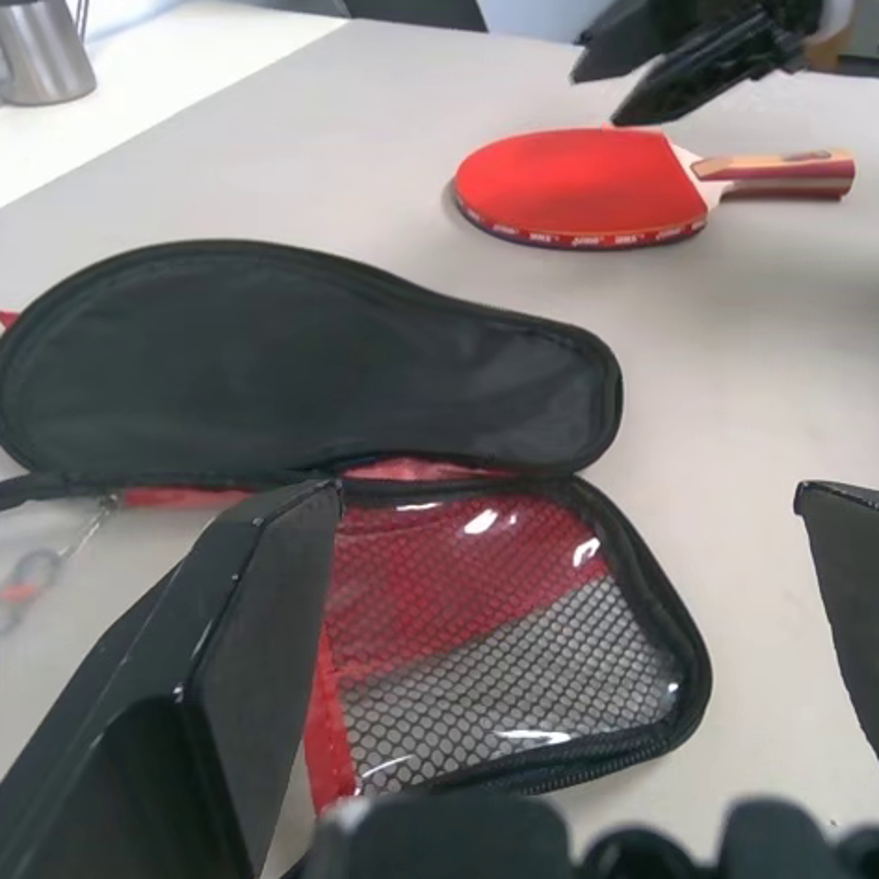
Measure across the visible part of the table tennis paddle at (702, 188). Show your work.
Physical span ~ 24.5 cm
Opposite edges: (454, 188), (850, 188)
Span in pixels = 850 - 454 = 396 px
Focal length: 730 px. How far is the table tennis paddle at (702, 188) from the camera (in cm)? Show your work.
Distance = focal length * physical span / span in pixels = 730 * 24.5 / 396 = 45.2 cm
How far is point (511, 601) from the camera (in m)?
0.232
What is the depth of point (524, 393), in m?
0.312
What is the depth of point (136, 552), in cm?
25.8
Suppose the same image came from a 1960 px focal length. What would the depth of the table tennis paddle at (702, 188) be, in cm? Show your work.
Distance = focal length * physical span / span in pixels = 1960 * 24.5 / 396 = 121.3 cm
